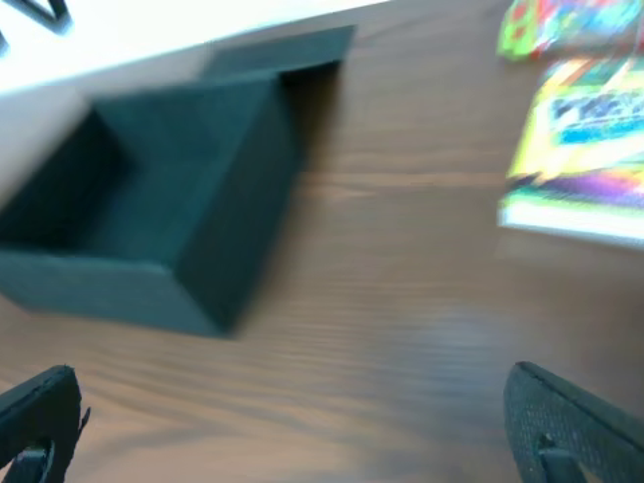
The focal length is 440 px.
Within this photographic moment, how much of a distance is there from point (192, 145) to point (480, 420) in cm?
31.4

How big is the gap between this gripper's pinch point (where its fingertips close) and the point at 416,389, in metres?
0.148

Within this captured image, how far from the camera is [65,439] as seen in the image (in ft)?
0.280

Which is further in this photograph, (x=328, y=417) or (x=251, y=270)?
(x=251, y=270)

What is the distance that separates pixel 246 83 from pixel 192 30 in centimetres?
39.8

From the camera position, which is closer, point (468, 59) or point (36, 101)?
point (468, 59)

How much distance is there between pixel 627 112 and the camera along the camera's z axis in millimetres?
275

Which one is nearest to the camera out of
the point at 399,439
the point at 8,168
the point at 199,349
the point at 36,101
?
the point at 399,439

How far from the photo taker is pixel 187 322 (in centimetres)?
26.7

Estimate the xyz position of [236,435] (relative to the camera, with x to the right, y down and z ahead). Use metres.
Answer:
(-0.046, 0.104, 0.231)

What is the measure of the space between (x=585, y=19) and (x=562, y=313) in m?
0.271

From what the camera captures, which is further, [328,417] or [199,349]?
[199,349]

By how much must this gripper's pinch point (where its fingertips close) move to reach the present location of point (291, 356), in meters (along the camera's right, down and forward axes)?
(-0.010, 0.033, 0.160)

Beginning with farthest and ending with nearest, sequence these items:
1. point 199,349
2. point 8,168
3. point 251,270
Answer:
point 8,168 > point 251,270 > point 199,349

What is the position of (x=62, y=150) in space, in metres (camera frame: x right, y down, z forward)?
(-0.224, -0.078, 0.357)

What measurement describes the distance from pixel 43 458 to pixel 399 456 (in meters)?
0.166

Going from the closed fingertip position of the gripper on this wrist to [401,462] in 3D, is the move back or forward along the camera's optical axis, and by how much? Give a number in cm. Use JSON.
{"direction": "forward", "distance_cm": 11.1}

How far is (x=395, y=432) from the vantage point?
21.4 cm

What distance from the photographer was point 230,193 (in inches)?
10.33

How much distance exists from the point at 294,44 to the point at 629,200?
411mm

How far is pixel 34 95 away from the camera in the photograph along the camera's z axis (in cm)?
67.5

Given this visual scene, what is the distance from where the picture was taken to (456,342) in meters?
0.236

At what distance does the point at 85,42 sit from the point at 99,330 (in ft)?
1.955

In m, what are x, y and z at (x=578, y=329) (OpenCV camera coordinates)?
(0.127, 0.044, 0.226)

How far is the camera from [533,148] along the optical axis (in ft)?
0.915

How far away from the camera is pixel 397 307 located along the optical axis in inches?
10.18

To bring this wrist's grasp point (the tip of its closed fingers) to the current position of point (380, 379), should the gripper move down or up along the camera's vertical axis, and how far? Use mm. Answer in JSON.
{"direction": "down", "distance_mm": 38}
